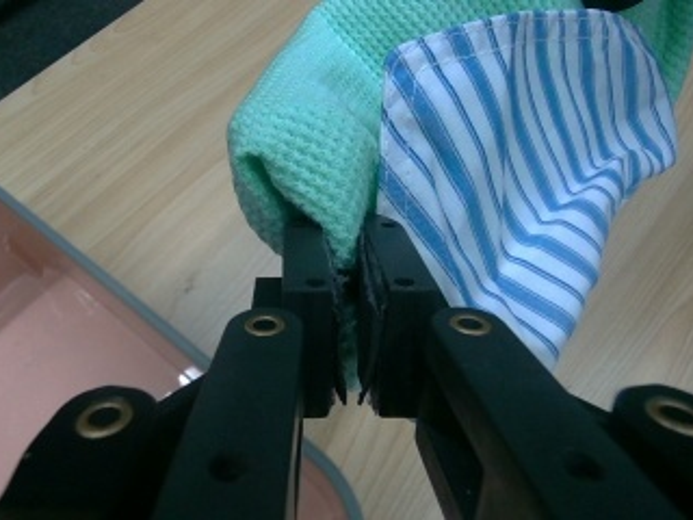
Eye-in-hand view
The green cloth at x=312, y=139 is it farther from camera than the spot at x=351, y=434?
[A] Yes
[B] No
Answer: [B]
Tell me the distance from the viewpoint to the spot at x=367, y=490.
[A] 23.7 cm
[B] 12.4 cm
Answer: [A]
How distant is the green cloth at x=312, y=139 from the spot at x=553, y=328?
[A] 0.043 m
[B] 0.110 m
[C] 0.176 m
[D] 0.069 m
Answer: [D]
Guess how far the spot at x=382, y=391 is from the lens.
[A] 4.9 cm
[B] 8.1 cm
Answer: [B]
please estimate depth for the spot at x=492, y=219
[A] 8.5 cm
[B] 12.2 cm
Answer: [B]
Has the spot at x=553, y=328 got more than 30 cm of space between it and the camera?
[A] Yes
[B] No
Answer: [B]
